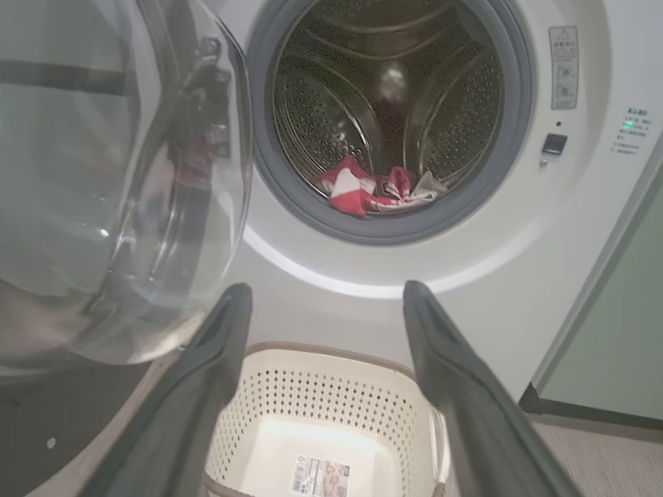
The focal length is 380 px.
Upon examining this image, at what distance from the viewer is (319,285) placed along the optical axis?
0.585 meters

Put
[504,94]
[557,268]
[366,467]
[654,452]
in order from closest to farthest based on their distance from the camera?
[504,94], [557,268], [366,467], [654,452]

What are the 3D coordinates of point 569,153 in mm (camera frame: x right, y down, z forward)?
(279, -112, 447)

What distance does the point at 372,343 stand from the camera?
619 millimetres

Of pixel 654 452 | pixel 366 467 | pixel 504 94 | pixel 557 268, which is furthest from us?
pixel 654 452

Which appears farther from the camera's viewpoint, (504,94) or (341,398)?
(341,398)

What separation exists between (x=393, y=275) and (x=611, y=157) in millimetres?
301

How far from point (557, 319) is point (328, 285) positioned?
0.336 meters

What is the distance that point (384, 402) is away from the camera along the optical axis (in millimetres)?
599

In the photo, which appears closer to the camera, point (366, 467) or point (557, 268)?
point (557, 268)

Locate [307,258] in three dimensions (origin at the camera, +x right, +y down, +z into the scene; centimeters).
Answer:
(-3.7, 1.5, 58.6)

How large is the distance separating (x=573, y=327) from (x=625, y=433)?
13.18 inches

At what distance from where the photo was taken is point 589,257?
48.1 centimetres

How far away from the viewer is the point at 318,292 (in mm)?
590

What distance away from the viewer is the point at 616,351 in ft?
1.826

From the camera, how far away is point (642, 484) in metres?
0.592

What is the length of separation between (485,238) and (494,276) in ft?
0.179

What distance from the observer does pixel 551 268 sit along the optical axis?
499 millimetres

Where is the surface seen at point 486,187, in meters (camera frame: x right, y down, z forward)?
(0.195, -0.077, 0.486)

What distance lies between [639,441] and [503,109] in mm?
691

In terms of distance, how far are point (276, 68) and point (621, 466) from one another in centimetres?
85.0

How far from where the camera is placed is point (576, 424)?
2.274 ft
